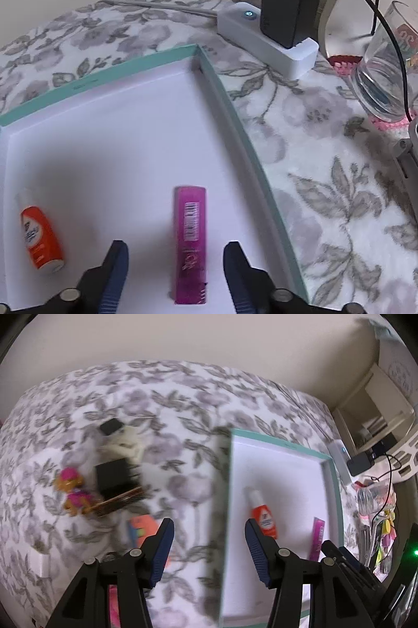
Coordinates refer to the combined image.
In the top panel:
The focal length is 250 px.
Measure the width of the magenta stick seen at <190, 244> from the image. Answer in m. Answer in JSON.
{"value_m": 0.020}

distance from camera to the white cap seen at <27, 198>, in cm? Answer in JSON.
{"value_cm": 19.1}

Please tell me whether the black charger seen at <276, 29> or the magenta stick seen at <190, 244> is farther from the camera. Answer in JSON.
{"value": "black charger"}

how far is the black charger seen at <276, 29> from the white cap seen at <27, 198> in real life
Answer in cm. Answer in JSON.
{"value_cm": 27.1}

